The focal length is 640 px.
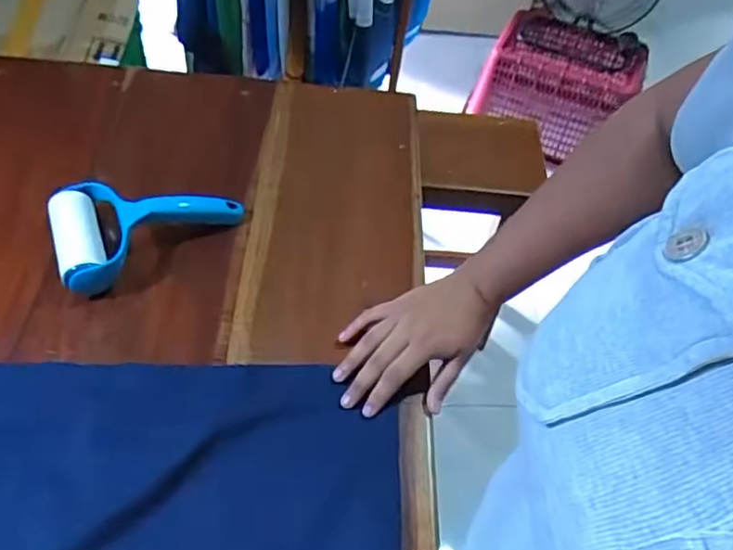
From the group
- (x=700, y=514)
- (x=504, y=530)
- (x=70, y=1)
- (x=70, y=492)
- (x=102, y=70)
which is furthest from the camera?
(x=70, y=1)

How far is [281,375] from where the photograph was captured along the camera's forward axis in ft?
1.910

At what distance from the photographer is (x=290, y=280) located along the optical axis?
629mm

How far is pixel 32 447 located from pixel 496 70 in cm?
187.0

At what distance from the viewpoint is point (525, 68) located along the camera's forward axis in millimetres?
2060

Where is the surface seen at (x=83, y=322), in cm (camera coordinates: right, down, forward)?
(-27.3, 4.6, 61.5)

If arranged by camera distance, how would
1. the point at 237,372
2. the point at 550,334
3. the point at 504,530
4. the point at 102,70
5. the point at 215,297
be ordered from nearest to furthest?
the point at 550,334 < the point at 504,530 < the point at 237,372 < the point at 215,297 < the point at 102,70

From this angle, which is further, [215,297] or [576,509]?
[215,297]

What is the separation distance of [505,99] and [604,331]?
6.538 ft

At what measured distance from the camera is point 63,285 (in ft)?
2.009

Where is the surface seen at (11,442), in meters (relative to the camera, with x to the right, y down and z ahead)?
(-0.289, 0.137, 0.517)

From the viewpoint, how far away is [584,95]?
198.7 centimetres

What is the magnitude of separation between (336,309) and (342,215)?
207 millimetres

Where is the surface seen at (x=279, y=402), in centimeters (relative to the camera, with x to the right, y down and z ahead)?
(-7.6, 11.3, 56.0)

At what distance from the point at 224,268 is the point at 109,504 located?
263mm

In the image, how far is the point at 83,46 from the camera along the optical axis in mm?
1019

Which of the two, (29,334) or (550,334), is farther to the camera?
(29,334)

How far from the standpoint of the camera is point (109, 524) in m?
0.488

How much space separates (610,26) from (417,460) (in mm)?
1818

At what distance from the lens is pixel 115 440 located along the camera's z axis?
0.527 metres

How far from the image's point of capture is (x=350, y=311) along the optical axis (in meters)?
0.639

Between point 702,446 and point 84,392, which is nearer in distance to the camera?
point 702,446

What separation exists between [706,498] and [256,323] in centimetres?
47.9
